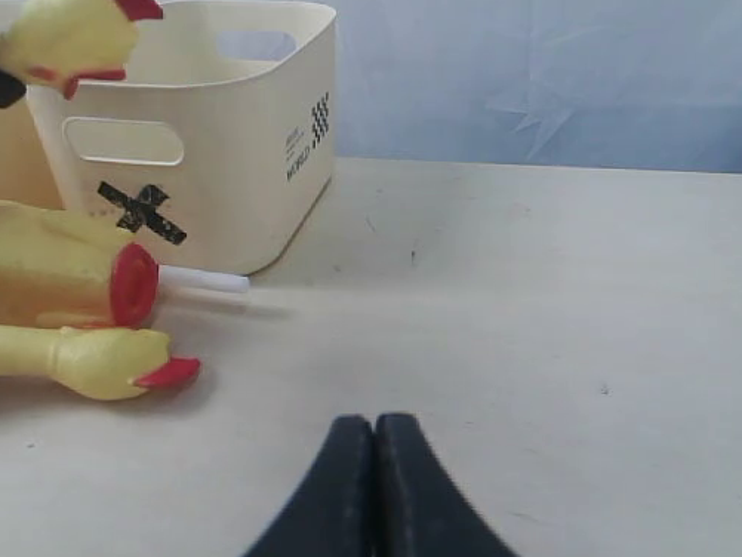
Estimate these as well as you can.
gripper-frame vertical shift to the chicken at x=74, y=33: up 0.056 meters
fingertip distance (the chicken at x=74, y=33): 0.324 meters
